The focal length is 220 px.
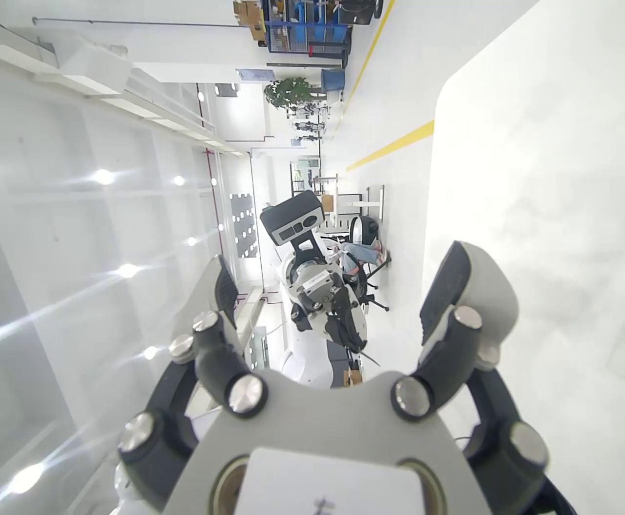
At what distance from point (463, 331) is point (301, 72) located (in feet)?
19.483

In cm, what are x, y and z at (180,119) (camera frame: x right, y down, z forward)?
(-363.1, -293.2, 526.0)

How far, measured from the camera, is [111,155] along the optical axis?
4232 mm

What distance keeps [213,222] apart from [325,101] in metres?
4.965

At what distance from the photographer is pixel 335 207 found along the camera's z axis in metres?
2.927

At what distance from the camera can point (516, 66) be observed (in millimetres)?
307

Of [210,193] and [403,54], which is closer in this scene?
[403,54]

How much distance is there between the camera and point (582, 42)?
230mm

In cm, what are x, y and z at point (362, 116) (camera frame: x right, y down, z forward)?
(51.8, -207.7, 362.4)

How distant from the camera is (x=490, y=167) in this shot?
1.163ft

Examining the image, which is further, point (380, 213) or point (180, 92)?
point (180, 92)

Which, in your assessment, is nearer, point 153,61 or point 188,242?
point 153,61

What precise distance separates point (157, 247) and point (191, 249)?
100.5 centimetres

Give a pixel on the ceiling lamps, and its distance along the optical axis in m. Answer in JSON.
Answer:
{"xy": [104, 176], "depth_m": 4.075}

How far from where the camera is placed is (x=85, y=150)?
12.535 feet

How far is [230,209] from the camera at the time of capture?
7.291 meters

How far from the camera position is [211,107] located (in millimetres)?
6580

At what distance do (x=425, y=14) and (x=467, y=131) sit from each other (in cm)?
214.2
